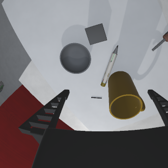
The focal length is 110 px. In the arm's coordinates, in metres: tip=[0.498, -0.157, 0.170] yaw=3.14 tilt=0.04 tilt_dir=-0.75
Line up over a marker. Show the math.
Marker: pixel (109, 67)
Where the gripper would land: (106, 54)
Error right in the picture ≈ 0.008 m
Error up in the picture ≈ -0.030 m
Picture right, in the arm's axes = (cos(yaw), sin(yaw)) = (cos(3.14), sin(3.14)) = (-1.000, 0.002)
Picture up, in the arm's axes = (-sin(yaw), cos(yaw)) = (-0.002, -1.000)
Move = error right · picture right + error up · picture up = 0.008 · (-1.000, 0.002) + (-0.030) · (-0.002, -1.000) = (-0.008, 0.030) m
Target = tip + move = (0.498, -0.157) + (-0.008, 0.030) = (0.490, -0.127) m
Length of the move = √((-0.008)² + 0.030²) = 0.031 m
Lined up to begin with (within 0.02 m)? 0.031 ≥ 0.02, so no
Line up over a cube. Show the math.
Cube: pixel (96, 33)
Where the gripper would land: (106, 54)
Error right in the picture ≈ -0.025 m
Error up in the picture ≈ 0.057 m
Picture right, in the arm's axes = (cos(yaw), sin(yaw)) = (cos(3.14), sin(3.14)) = (-1.000, 0.002)
Picture up, in the arm's axes = (-sin(yaw), cos(yaw)) = (-0.002, -1.000)
Move = error right · picture right + error up · picture up = -0.025 · (-1.000, 0.002) + 0.057 · (-0.002, -1.000) = (0.025, -0.057) m
Target = tip + move = (0.498, -0.157) + (0.025, -0.057) = (0.523, -0.214) m
Length of the move = √(0.025² + (-0.057)²) = 0.062 m
Lined up to begin with (within 0.02 m)? 0.062 ≥ 0.02, so no
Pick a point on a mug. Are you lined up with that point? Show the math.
Mug: pixel (126, 102)
Where the gripper would land: (106, 54)
Error right in the picture ≈ 0.053 m
Error up in the picture ≈ -0.112 m
Picture right, in the arm's axes = (cos(yaw), sin(yaw)) = (cos(3.14), sin(3.14)) = (-1.000, 0.002)
Picture up, in the arm's axes = (-sin(yaw), cos(yaw)) = (-0.002, -1.000)
Move = error right · picture right + error up · picture up = 0.053 · (-1.000, 0.002) + (-0.112) · (-0.002, -1.000) = (-0.053, 0.112) m
Target = tip + move = (0.498, -0.157) + (-0.053, 0.112) = (0.445, -0.045) m
Length of the move = √((-0.053)² + 0.112²) = 0.124 m
Lined up (within 0.02 m)? 0.124 ≥ 0.02, so no
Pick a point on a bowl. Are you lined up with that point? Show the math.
Bowl: pixel (75, 58)
Where the gripper would land: (106, 54)
Error right in the picture ≈ -0.084 m
Error up in the picture ≈ -0.008 m
Picture right, in the arm's axes = (cos(yaw), sin(yaw)) = (cos(3.14), sin(3.14)) = (-1.000, 0.002)
Picture up, in the arm's axes = (-sin(yaw), cos(yaw)) = (-0.002, -1.000)
Move = error right · picture right + error up · picture up = -0.084 · (-1.000, 0.002) + (-0.008) · (-0.002, -1.000) = (0.084, 0.008) m
Target = tip + move = (0.498, -0.157) + (0.084, 0.008) = (0.582, -0.149) m
Length of the move = √(0.084² + 0.008²) = 0.084 m
Lined up (within 0.02 m)? 0.084 ≥ 0.02, so no
